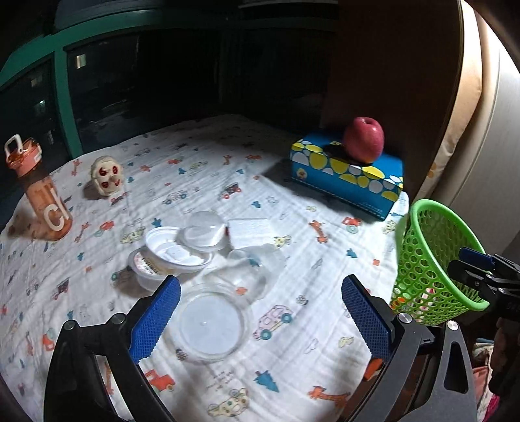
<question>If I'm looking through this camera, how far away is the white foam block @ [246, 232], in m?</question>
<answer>0.276 metres.</answer>
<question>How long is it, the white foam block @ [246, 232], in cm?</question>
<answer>6.2 centimetres.</answer>
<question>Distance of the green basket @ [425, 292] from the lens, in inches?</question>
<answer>9.1 inches.</answer>
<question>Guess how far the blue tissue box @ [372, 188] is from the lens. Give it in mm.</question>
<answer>306 millimetres.</answer>
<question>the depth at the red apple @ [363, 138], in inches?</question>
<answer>11.1 inches.</answer>
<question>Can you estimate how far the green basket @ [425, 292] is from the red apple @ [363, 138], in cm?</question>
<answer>28.1 centimetres.</answer>
